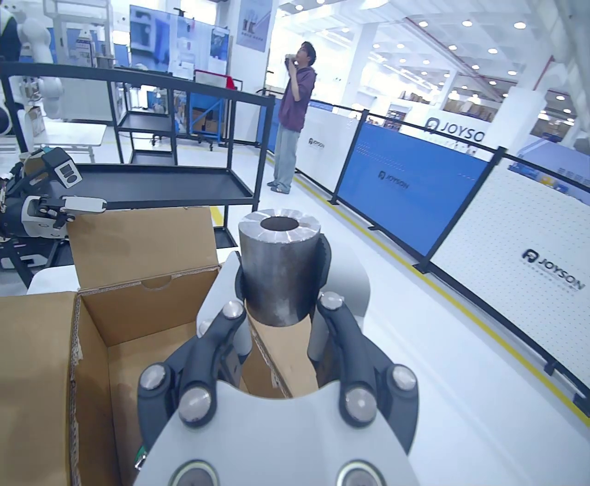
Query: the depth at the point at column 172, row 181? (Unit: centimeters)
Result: 79.0 centimeters.
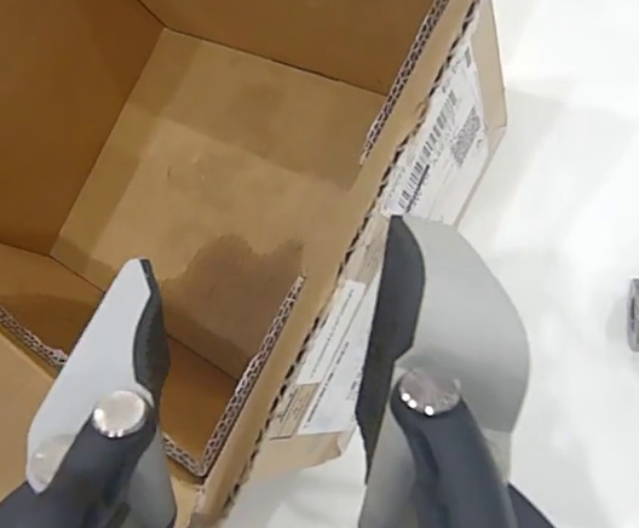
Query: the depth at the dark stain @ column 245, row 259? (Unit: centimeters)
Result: 40.8 centimeters.
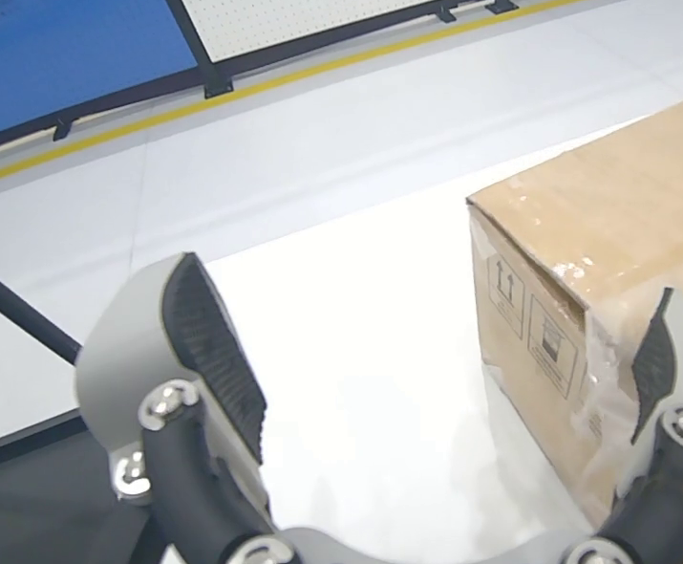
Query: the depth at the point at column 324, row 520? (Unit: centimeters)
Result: 30.1 centimeters.
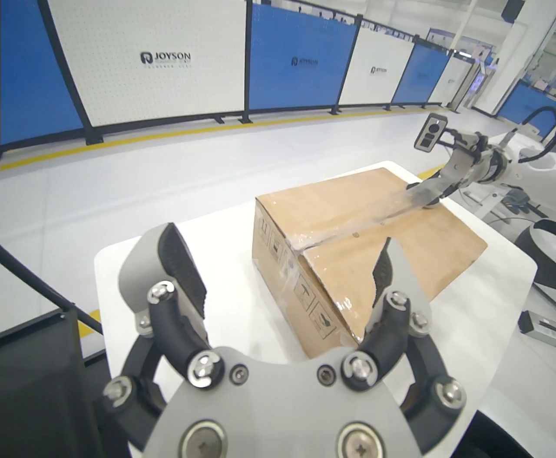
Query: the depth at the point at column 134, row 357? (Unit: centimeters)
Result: 7.0 centimeters.
